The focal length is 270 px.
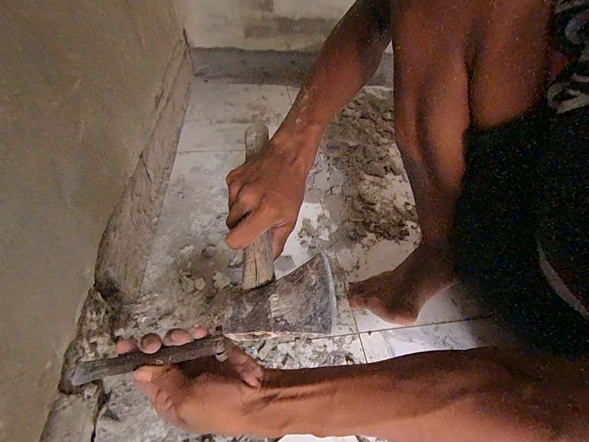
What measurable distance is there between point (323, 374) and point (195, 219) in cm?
38.6

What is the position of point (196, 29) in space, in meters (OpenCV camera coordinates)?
(-0.290, -0.566, 0.804)

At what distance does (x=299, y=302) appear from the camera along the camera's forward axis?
0.703 feet

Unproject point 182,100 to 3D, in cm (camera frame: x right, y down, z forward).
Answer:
(-33.9, -36.4, 81.8)

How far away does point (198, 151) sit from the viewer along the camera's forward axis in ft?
2.278

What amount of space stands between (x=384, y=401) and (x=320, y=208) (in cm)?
39.0

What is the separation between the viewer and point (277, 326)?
0.211m

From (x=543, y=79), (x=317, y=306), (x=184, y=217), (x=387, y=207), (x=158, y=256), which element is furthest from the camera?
(x=387, y=207)

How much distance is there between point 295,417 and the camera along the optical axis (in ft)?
0.797

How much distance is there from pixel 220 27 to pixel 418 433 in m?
1.047

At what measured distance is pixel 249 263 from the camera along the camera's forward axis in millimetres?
257

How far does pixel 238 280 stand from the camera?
0.448 meters

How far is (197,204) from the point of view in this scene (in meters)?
0.567

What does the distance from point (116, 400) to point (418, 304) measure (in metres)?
0.414

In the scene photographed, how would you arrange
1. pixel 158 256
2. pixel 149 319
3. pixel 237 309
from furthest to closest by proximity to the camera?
pixel 158 256
pixel 149 319
pixel 237 309

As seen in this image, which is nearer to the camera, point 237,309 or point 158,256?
point 237,309

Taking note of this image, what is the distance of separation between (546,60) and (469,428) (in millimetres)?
360

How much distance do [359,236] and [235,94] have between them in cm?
66.7

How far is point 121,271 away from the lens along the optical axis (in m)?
0.423

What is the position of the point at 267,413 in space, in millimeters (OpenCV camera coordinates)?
(-24, 173, 244)

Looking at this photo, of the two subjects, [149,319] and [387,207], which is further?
[387,207]

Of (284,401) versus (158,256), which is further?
(158,256)

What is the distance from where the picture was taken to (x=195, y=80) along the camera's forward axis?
93.2 centimetres
